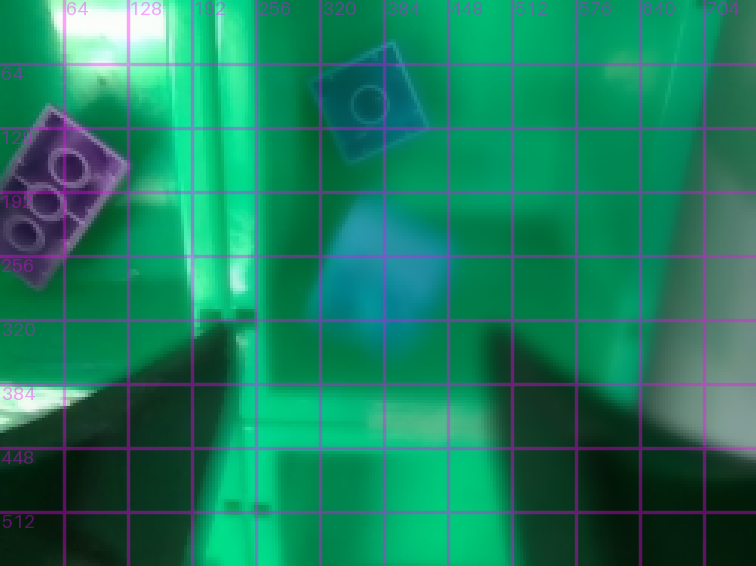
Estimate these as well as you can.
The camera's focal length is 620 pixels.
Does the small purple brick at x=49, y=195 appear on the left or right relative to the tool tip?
Left
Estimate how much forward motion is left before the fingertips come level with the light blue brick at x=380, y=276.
1.6 in
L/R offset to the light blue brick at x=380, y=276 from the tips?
Right by 0.2 in
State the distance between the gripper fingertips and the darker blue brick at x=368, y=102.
3.7 in
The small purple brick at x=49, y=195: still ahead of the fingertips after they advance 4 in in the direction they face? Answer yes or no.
No
